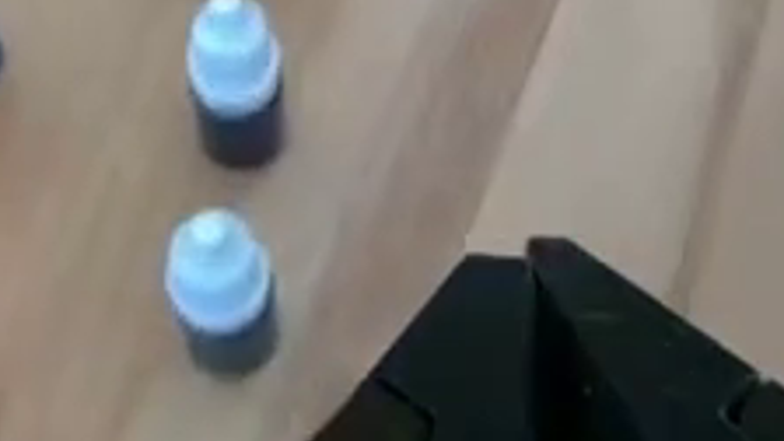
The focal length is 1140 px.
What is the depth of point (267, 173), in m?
0.24
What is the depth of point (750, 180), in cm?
24.7
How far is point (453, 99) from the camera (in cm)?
25.4
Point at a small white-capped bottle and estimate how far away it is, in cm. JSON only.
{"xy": [236, 57], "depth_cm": 21.2}
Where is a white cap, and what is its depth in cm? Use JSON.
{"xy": [218, 260], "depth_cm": 19.1}
